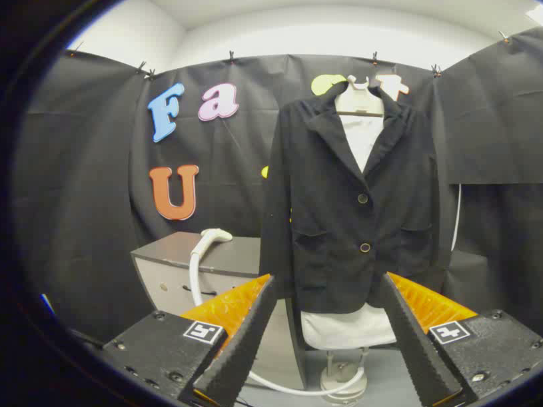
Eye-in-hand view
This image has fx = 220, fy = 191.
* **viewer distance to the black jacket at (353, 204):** 0.444 meters
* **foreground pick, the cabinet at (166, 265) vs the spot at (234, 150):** the cabinet at (166, 265)
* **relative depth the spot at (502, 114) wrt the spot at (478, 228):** -0.248 meters
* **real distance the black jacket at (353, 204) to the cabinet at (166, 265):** 0.552 meters
